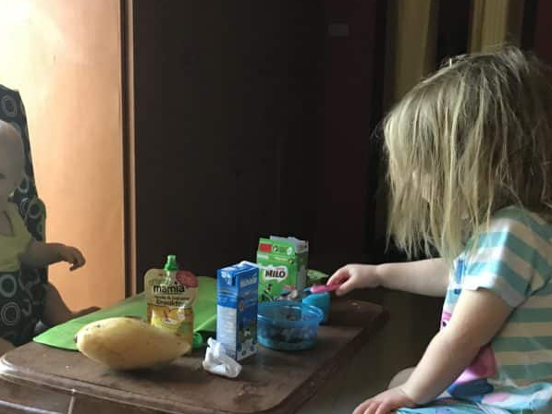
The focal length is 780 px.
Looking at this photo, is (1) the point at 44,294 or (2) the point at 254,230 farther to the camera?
(2) the point at 254,230

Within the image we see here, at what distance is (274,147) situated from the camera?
11.6ft

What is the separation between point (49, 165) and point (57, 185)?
0.06m

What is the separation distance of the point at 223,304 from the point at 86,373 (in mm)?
214

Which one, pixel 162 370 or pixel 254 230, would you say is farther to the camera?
pixel 254 230

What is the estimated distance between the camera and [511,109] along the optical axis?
1.10 meters

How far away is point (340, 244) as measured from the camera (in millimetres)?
4897

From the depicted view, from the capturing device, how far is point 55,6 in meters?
2.07

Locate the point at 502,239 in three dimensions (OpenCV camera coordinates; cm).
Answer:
(30, 4, 106)

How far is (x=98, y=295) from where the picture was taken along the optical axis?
2.16m

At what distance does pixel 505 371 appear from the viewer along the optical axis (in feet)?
3.54

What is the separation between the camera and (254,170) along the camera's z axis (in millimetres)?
3206

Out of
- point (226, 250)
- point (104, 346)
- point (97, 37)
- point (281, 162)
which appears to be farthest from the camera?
point (281, 162)

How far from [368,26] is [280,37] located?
123 cm

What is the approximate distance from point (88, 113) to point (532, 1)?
124 inches

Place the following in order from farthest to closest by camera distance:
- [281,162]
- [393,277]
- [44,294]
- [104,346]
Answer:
1. [281,162]
2. [44,294]
3. [393,277]
4. [104,346]

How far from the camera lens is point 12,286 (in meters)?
1.59

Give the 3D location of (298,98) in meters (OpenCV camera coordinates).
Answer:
(0.11, -0.54, 3.98)

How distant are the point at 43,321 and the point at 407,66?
3180 millimetres

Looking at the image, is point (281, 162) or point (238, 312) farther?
point (281, 162)

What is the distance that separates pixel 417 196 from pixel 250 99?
1.98 m

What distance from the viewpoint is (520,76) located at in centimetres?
112

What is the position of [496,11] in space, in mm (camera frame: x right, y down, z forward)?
(1127, -998, 4123)
